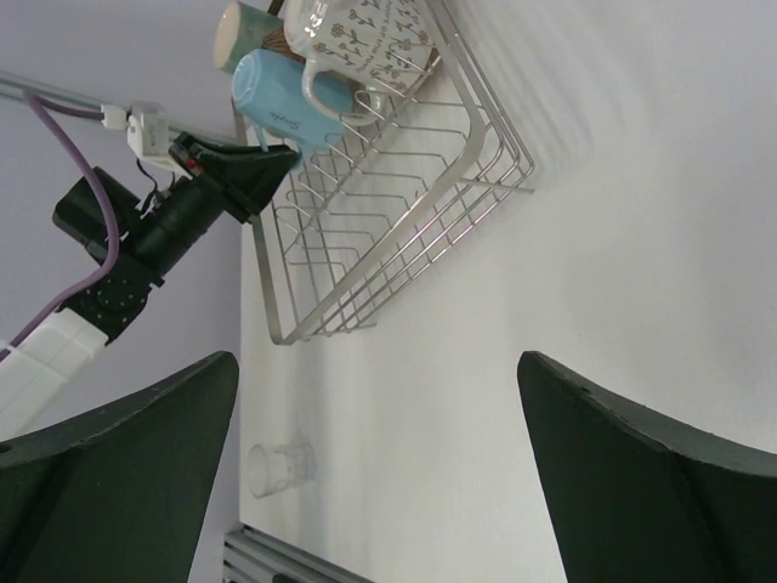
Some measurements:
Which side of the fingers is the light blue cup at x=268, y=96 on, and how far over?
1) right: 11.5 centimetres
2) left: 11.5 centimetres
2) left: 11.5 centimetres

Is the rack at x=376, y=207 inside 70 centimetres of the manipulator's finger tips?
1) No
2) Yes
2) Yes

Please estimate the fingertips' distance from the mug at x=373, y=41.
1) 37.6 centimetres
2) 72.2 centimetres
1) 37.6 centimetres

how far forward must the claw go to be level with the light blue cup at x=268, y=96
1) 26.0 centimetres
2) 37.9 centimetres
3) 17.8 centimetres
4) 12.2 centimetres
2) 37.9 centimetres

